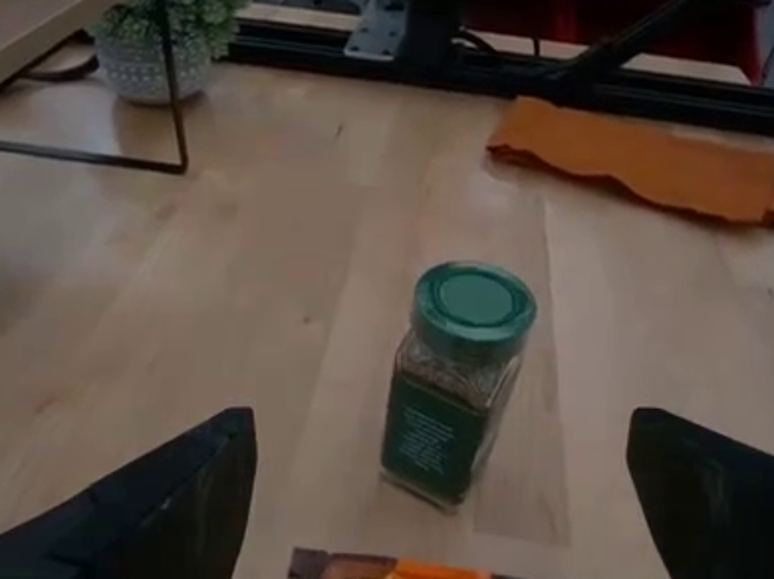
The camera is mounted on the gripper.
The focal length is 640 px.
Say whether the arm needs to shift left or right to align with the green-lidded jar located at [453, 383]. Right
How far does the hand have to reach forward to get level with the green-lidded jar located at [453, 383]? 0.120 metres
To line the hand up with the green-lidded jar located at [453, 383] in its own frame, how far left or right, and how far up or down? 0.014 metres to the right, 0.046 metres down
